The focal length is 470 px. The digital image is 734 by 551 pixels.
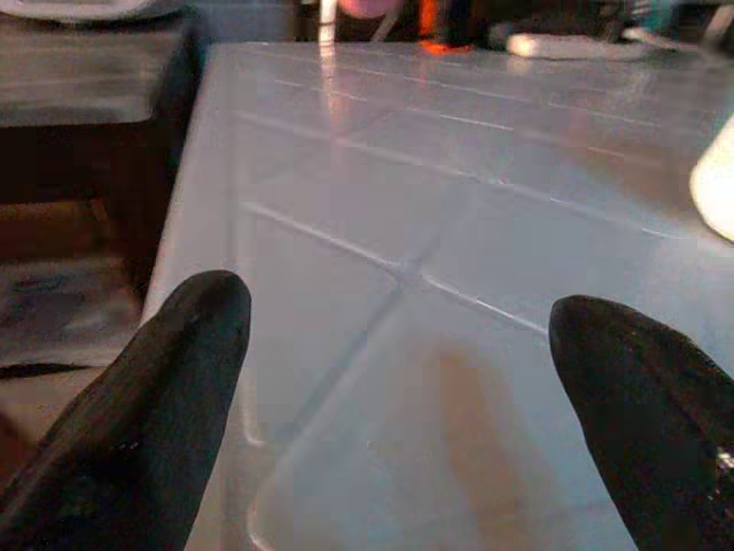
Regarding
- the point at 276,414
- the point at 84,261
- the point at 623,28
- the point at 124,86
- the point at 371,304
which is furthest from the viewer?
the point at 84,261

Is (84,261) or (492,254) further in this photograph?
(84,261)

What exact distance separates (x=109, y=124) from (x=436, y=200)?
0.951 ft

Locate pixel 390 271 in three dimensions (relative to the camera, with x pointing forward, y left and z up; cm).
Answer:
(18.2, -0.7, 0.2)

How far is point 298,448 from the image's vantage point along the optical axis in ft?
0.38

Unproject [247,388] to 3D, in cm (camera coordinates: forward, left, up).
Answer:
(13.2, 3.5, -3.2)

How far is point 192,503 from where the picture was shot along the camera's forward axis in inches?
2.81

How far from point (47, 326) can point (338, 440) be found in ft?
3.02

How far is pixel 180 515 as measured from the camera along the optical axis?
6.8 cm

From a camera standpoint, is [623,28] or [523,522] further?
[623,28]

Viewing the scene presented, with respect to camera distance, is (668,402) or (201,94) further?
(201,94)

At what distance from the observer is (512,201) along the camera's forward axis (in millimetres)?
236

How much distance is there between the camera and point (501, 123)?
337 mm

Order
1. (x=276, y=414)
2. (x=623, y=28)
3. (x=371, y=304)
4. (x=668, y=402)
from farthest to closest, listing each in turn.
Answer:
(x=623, y=28) > (x=371, y=304) > (x=276, y=414) > (x=668, y=402)

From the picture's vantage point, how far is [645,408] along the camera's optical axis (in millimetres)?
70

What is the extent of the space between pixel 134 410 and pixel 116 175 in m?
0.40

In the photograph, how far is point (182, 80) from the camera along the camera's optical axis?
486 millimetres

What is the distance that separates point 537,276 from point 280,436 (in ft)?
0.38

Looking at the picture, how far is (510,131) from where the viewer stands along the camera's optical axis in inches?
12.72

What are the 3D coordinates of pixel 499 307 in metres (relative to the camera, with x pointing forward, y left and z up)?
(0.166, -0.046, -0.011)

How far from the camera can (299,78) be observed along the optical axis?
0.43m

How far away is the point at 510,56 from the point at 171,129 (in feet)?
1.28

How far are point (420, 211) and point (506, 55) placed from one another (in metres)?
0.42
